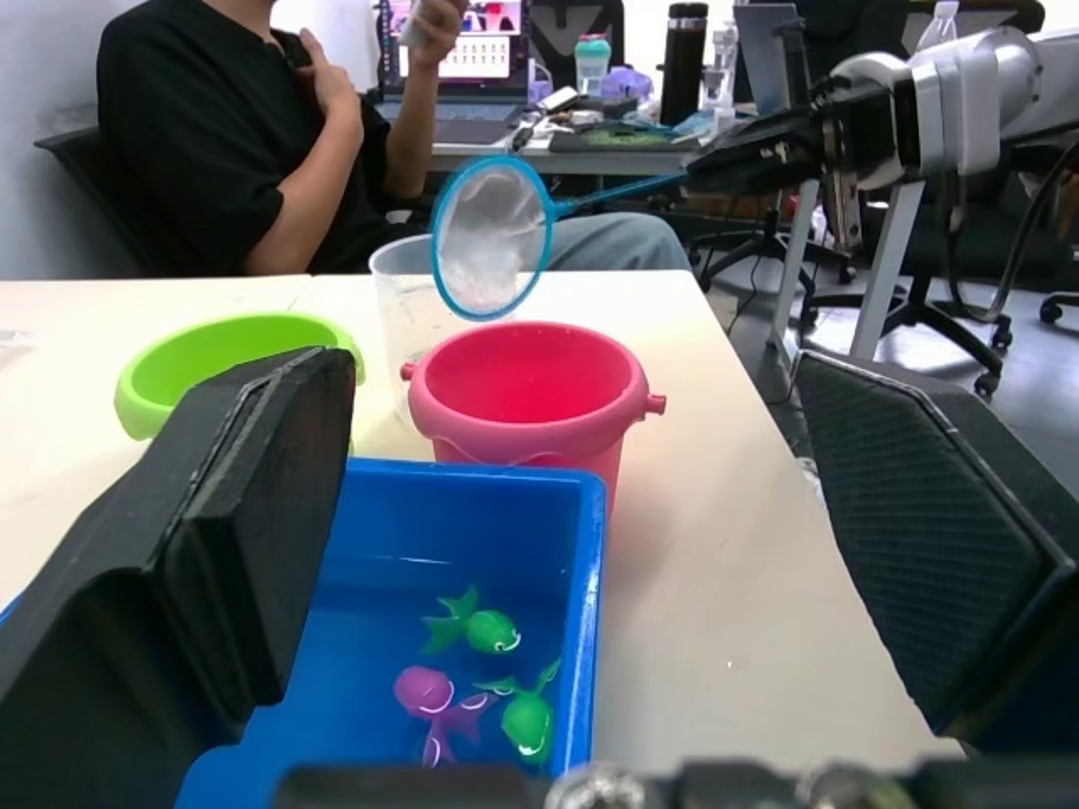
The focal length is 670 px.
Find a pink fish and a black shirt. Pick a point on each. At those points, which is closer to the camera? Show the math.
Pink fish: at (422, 690), depth ≈ 23.4 cm
Black shirt: at (208, 113), depth ≈ 82.3 cm
Comparison: 23.4 < 82.3
Closer: pink fish
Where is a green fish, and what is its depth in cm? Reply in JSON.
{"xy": [489, 631], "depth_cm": 25.8}
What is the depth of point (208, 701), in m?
0.062
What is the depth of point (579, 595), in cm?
19.9
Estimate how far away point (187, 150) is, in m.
0.802
